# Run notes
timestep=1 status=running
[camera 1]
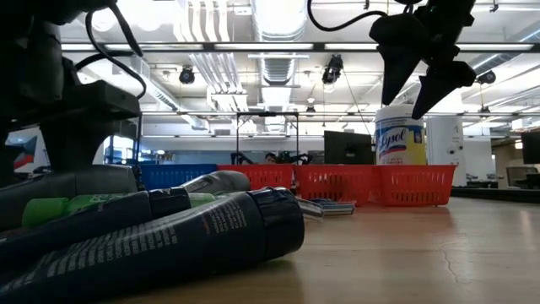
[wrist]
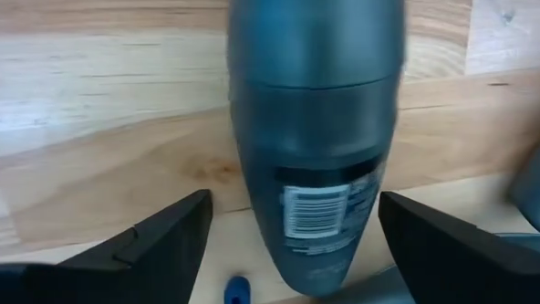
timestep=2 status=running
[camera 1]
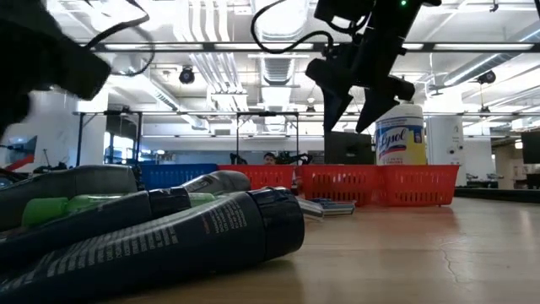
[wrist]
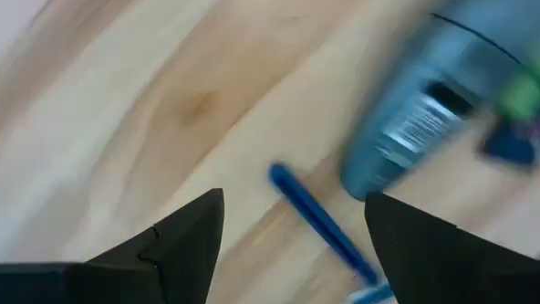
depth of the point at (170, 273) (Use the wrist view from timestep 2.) That's 6.3 cm.
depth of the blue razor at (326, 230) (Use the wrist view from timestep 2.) Maybe 23.4 cm.
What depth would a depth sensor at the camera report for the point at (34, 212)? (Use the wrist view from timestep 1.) Its depth is about 10.1 cm.
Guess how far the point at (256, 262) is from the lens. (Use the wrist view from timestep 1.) Around 12.8 cm.
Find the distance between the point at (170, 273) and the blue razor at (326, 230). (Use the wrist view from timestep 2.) It's about 18.7 cm.
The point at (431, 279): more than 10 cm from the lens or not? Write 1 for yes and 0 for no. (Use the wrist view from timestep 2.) 0
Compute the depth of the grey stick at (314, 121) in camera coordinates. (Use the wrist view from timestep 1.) 7.3 cm, roughly.
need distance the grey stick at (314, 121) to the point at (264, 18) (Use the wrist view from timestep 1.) 2.6 cm or so.
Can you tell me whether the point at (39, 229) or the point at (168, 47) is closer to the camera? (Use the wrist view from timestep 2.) The point at (168, 47) is closer.
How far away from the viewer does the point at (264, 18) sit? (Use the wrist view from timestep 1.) About 6.6 cm from the camera.
